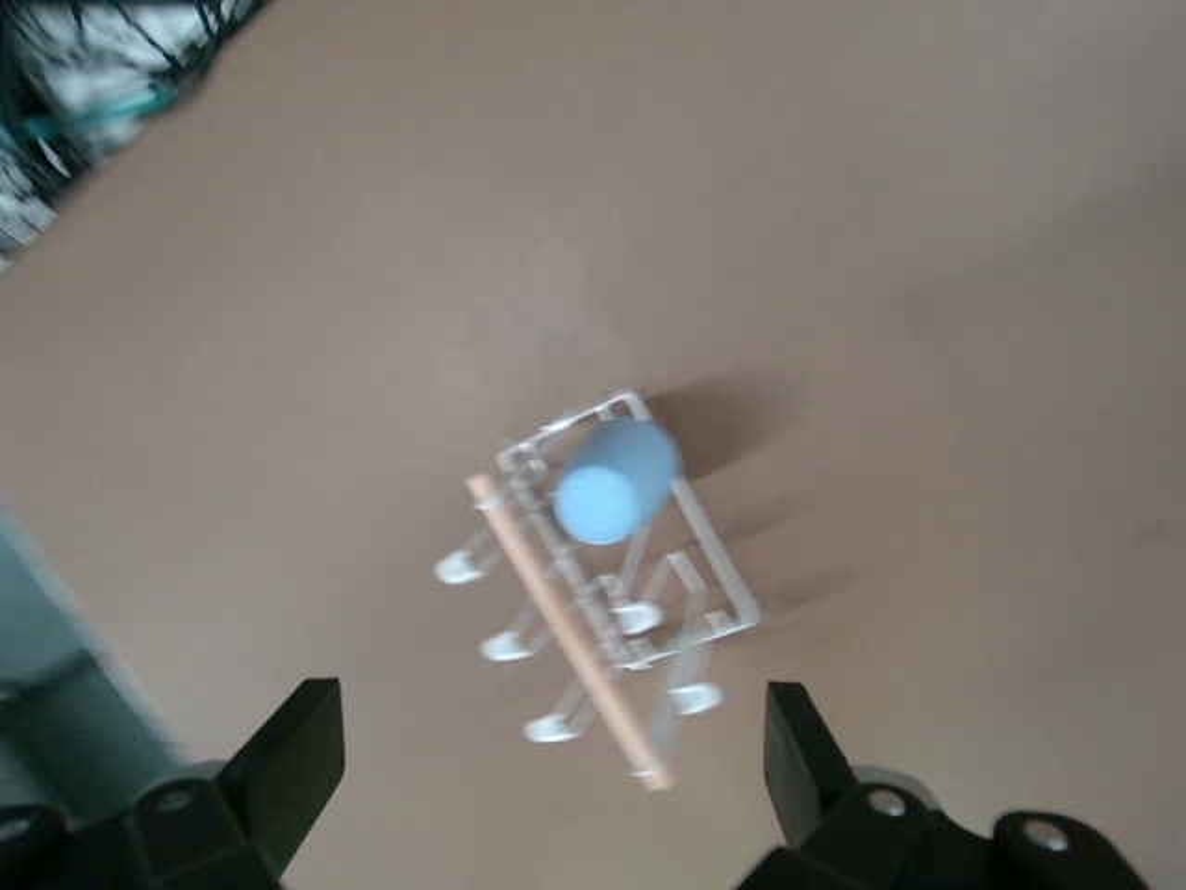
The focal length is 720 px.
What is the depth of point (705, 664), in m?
0.656
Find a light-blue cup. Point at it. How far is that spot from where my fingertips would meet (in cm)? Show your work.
Where the fingertips would meet: pixel (553, 724), depth ≈ 16.4 cm
Light-blue cup: pixel (616, 483), depth ≈ 44.2 cm
Forward = object depth - fingertip depth = 44.2 - 16.4 = 27.8 cm
Right of the fingertips ≈ 2.1 cm
Down from the fingertips ≈ -4.4 cm
Total distance = √(forward² + right² + down²) = √(27.8² + 2.1² + (-4.4)²) = 28.2 cm
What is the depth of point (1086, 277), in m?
0.484
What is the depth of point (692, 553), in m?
0.623
